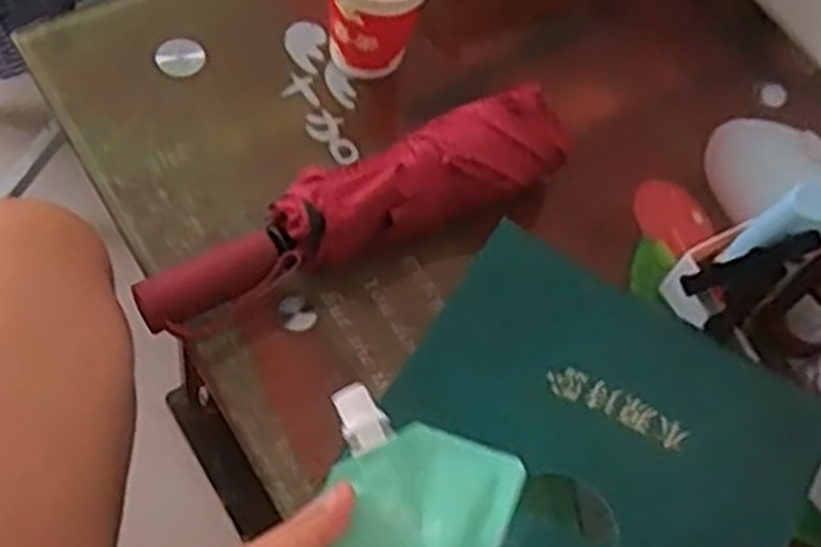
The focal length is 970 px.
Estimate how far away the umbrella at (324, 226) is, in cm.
62.7
